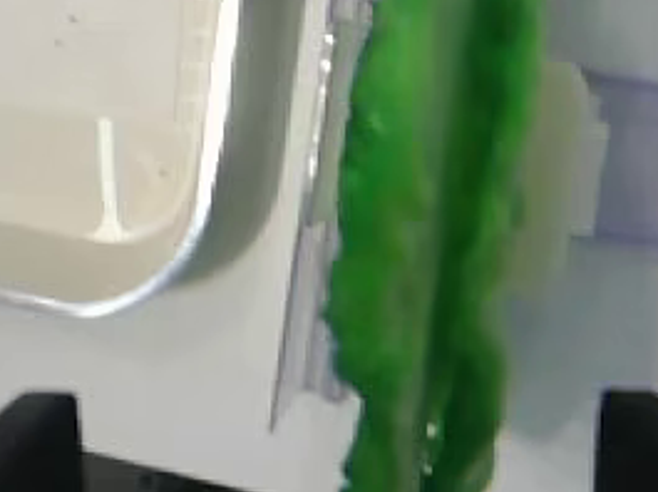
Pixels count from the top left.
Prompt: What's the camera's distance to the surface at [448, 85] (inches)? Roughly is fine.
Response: 5 inches

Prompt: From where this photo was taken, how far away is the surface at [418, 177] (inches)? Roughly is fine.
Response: 5 inches

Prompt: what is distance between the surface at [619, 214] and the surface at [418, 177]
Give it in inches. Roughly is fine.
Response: 5 inches

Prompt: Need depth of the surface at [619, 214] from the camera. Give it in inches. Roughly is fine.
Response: 10 inches

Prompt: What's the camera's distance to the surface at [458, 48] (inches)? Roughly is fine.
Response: 5 inches

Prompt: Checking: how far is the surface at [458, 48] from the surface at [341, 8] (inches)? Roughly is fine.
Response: 4 inches

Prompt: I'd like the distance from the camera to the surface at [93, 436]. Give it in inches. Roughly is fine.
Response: 11 inches

